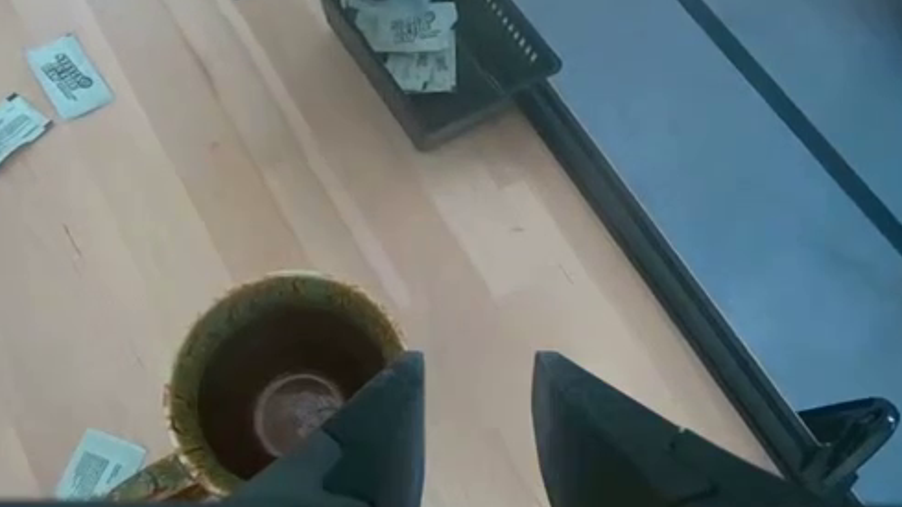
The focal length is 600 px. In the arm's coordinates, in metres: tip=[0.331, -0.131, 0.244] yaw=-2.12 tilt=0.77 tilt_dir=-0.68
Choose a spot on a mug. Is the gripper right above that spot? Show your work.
Mug: pixel (283, 389)
Spot straight below the gripper: (366, 485)
Error right in the image ≈ -0.050 m
Error up in the image ≈ 0.051 m
Image right, in the arm's axes = (cos(yaw), sin(yaw)) = (cos(-2.12), sin(-2.12)) = (-0.522, -0.853)
Image up, in the arm's axes = (-sin(yaw), cos(yaw)) = (0.853, -0.522)
Move = error right · image right + error up · image up = -0.050 · (-0.522, -0.853) + 0.051 · (0.853, -0.522) = (0.070, 0.016) m
New position = tip + move = (0.331, -0.131) + (0.070, 0.016) = (0.401, -0.115) m
Distance to move = √(0.070² + 0.016²) = 0.072 m
Lined up (within 0.02 m)? 0.072 ≥ 0.02, so no
